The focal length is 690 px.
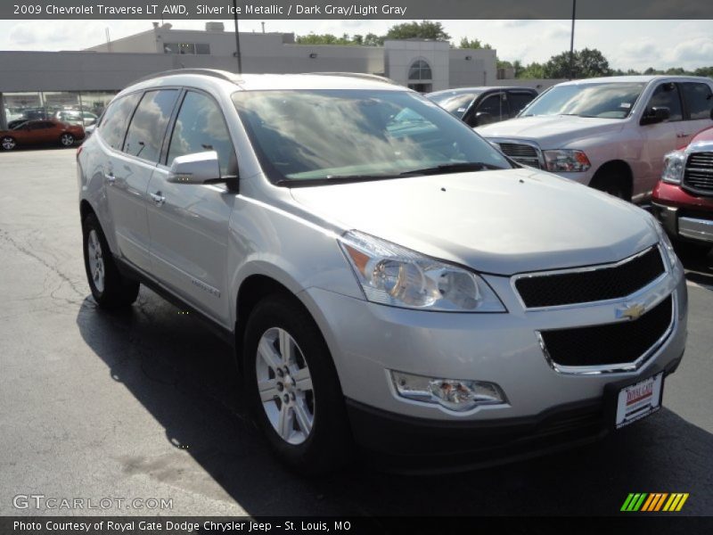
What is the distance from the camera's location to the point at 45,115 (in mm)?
38188

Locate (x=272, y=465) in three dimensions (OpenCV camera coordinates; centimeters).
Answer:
(-41, 95, 335)

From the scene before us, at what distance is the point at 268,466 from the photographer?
333 cm

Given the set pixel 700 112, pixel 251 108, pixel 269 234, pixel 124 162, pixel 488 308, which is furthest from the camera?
pixel 700 112

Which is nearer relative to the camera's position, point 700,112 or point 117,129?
point 117,129

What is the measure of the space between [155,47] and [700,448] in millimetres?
58371

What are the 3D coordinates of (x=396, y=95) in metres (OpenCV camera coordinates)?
(0.26, -1.13, 4.55)

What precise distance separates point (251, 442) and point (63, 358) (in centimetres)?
196

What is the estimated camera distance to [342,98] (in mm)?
4203

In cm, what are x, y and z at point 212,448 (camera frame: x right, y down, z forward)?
(-73, 92, 353)

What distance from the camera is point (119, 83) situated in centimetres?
4475

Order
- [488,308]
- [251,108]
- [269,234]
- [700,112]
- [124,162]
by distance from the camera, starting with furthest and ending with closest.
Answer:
[700,112] → [124,162] → [251,108] → [269,234] → [488,308]

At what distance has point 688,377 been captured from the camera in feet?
13.7

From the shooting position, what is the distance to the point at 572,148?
7.51m

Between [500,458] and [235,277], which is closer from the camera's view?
[500,458]

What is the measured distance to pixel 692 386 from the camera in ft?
13.3

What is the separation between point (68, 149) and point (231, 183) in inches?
1316

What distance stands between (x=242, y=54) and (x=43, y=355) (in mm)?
51743

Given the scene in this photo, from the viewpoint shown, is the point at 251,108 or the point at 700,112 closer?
the point at 251,108

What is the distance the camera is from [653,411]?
2939 millimetres

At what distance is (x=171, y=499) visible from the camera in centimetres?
308

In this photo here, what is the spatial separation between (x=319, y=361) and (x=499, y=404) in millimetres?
741

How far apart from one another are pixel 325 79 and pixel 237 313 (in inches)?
70.0
